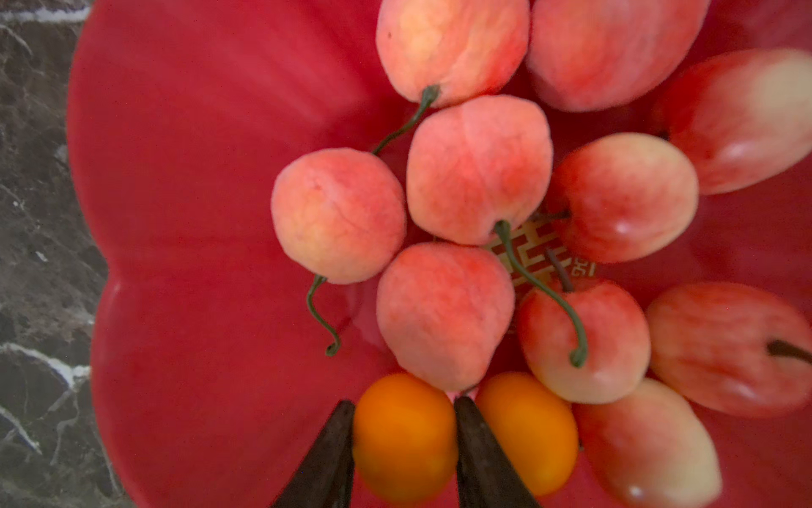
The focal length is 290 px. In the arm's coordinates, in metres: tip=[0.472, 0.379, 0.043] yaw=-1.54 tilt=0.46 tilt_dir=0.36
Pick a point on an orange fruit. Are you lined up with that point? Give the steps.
Orange fruit: pixel (404, 440)
Spot straight below the gripper: (406, 415)
Error right in the image ≈ 0.003 m
Error up in the image ≈ 0.006 m (measured in the arm's xy plane; from this camera angle, the point appears below the landing spot)
Image right, in the arm's axes = (cos(yaw), sin(yaw)) = (cos(-1.54), sin(-1.54)) = (0.031, -1.000)
Image up, in the arm's axes = (-sin(yaw), cos(yaw)) = (1.000, 0.031)
Move = error right × image right + error up × image up = 0.003 × (0.031, -1.000) + 0.006 × (1.000, 0.031) = (0.006, -0.003) m
Goal = tip + move = (0.472, 0.379) + (0.006, -0.003) = (0.478, 0.376) m
Length of the move = √(0.006² + (-0.003)²) = 0.007 m
Lined up (within 0.02 m)? 0.007 < 0.02, so yes
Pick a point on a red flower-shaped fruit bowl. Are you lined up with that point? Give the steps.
Red flower-shaped fruit bowl: pixel (197, 197)
Spot straight below the gripper: (406, 415)
Error right in the image ≈ -0.064 m
Error up in the image ≈ 0.067 m
Image right, in the arm's axes = (cos(yaw), sin(yaw)) = (cos(-1.54), sin(-1.54)) = (0.031, -1.000)
Image up, in the arm's axes = (-sin(yaw), cos(yaw)) = (1.000, 0.031)
Move = error right × image right + error up × image up = -0.064 × (0.031, -1.000) + 0.067 × (1.000, 0.031) = (0.065, 0.066) m
Goal = tip + move = (0.472, 0.379) + (0.065, 0.066) = (0.537, 0.445) m
Length of the move = √(0.065² + 0.066²) = 0.093 m
Lined up (within 0.02 m)? 0.093 ≥ 0.02, so no
